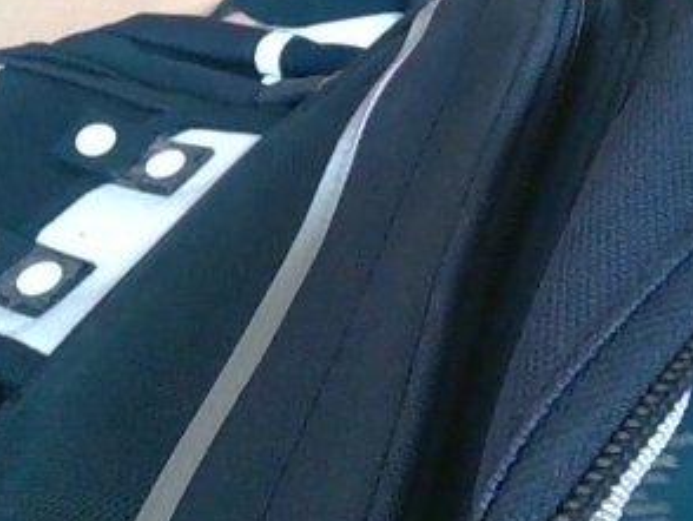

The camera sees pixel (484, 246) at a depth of 13.4 centimeters.
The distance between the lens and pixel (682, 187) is 9.6 centimeters.
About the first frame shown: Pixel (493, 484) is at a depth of 7.8 centimeters.
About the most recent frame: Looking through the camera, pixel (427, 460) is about 12.2 centimeters away.
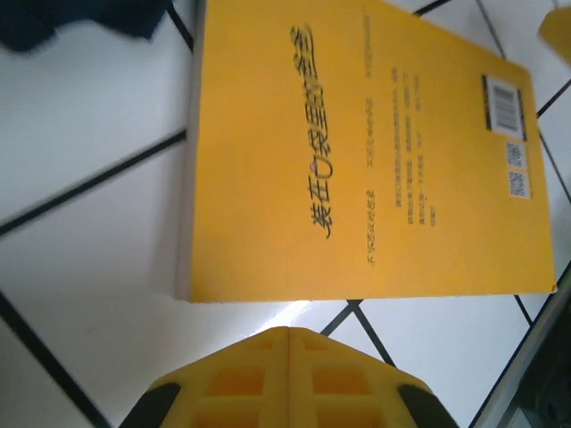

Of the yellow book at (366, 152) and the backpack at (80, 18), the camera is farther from the yellow book.
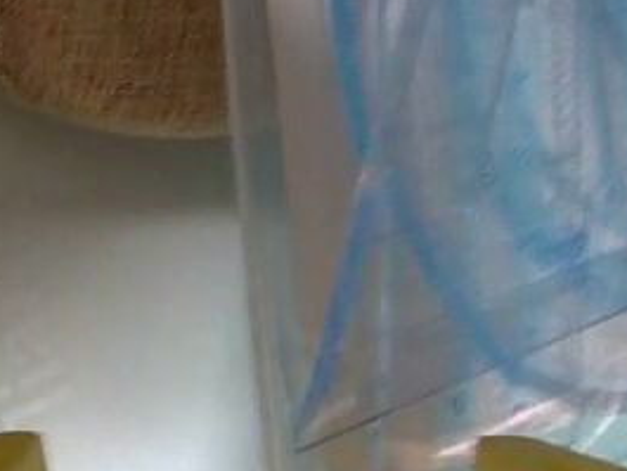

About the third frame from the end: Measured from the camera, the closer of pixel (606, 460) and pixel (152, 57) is pixel (606, 460).
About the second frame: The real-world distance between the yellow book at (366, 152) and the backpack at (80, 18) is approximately 11.7 centimeters.
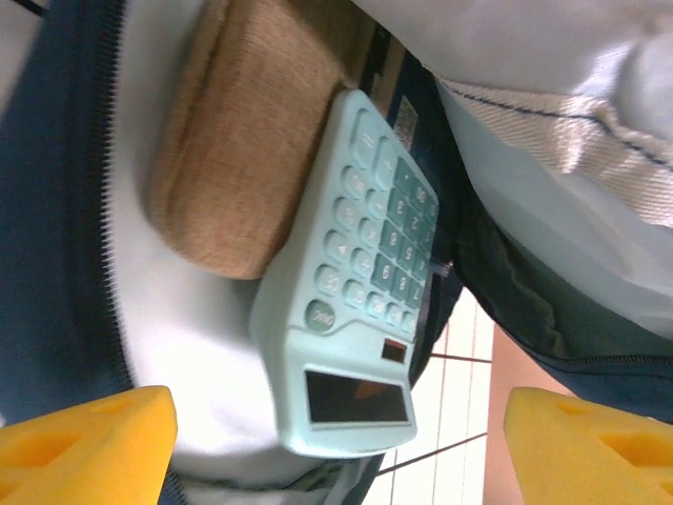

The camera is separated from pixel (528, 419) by 8.3 centimeters.
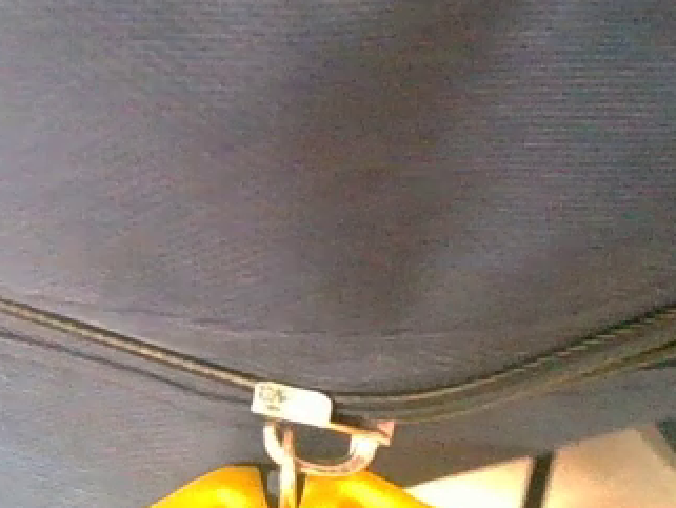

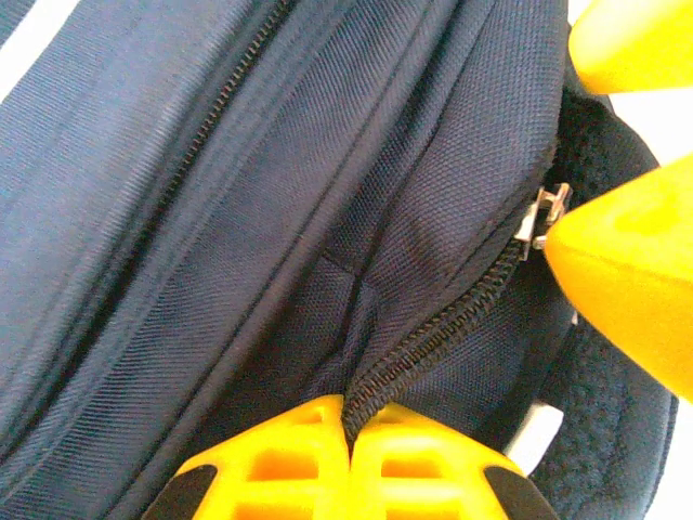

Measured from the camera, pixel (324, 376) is 9.7 centimeters away.
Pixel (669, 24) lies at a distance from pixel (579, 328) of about 6.4 centimeters.
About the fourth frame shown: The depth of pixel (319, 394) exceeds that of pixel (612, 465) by 9.2 centimeters.
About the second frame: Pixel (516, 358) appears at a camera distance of 20.7 centimeters.
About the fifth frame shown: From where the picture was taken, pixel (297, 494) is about 8.5 centimeters away.
